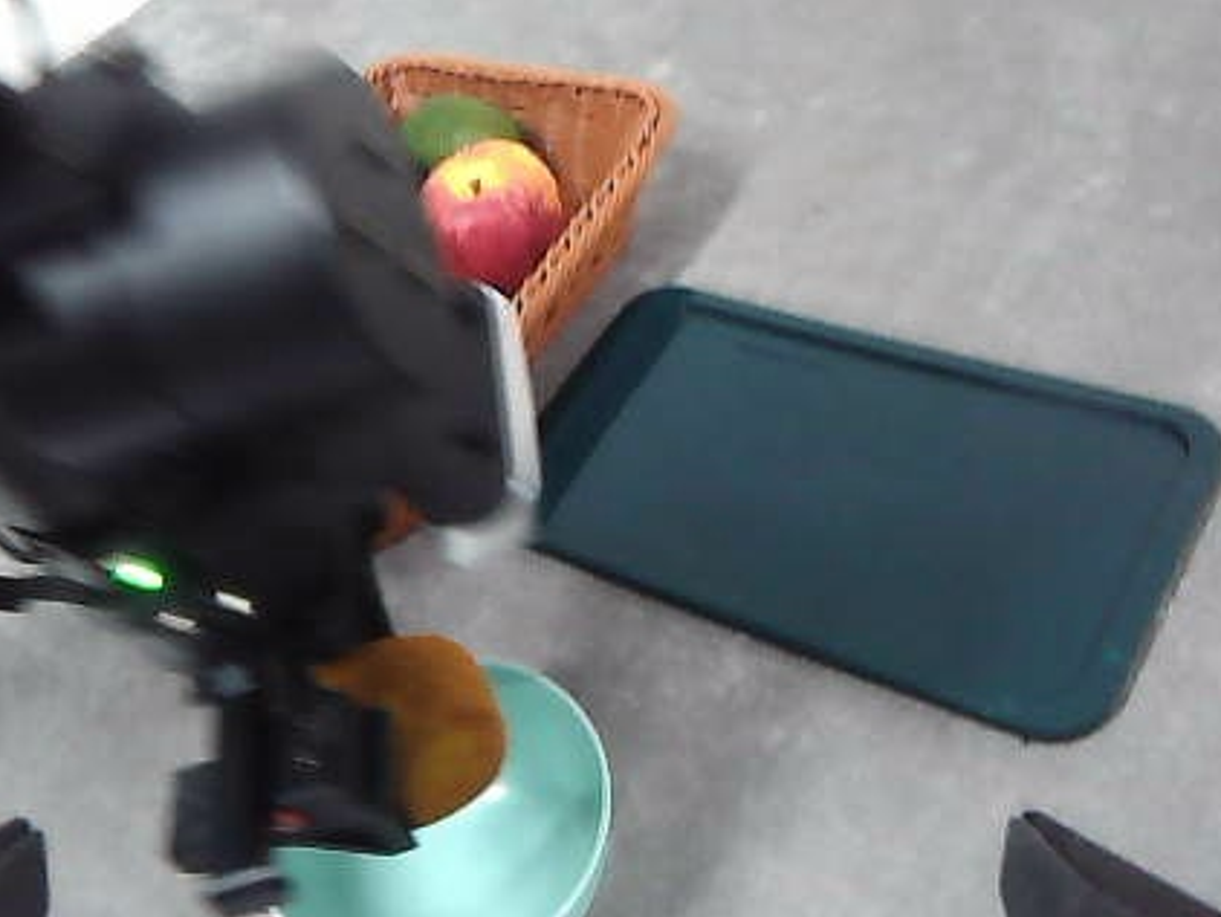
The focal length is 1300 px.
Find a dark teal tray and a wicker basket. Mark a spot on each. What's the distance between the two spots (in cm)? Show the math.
Dark teal tray: pixel (953, 527), depth ≈ 51.3 cm
Wicker basket: pixel (600, 128), depth ≈ 65.2 cm
Gap across the image ≈ 24.0 cm
Depth gap = 65.2 - 51.3 = 13.9 cm
Distance = √(gap across the image² + depth gap²) = √(24.0² + 13.9²) = 27.7 cm
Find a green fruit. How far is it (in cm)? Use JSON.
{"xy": [447, 122], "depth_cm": 65.5}
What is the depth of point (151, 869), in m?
0.50
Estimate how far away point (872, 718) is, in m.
0.47
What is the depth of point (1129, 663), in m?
0.46
